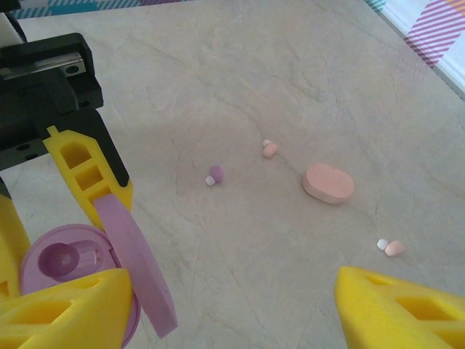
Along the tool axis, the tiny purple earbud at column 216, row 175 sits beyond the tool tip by 25.4 centimeters.
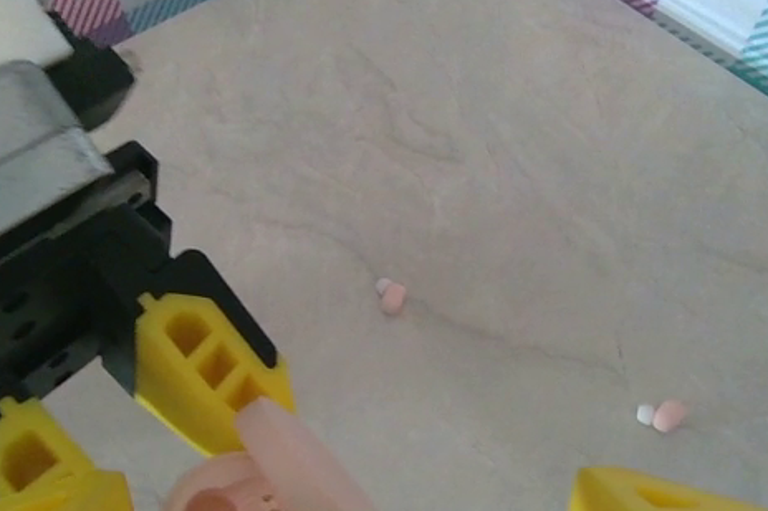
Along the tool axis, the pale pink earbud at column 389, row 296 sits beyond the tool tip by 32.4 centimeters.
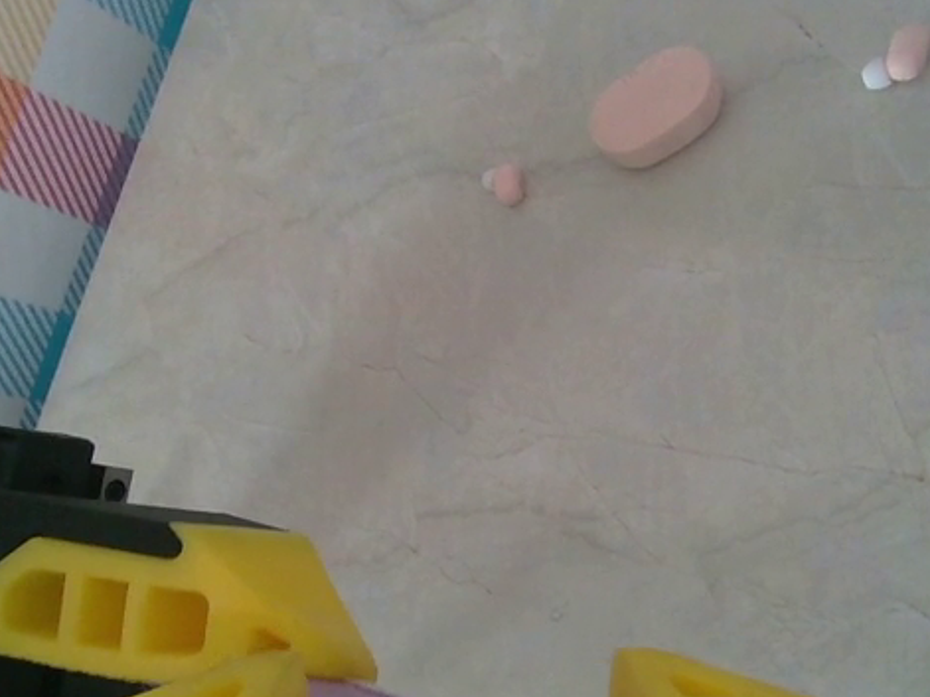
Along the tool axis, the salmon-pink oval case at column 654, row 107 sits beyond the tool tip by 30.5 centimeters.
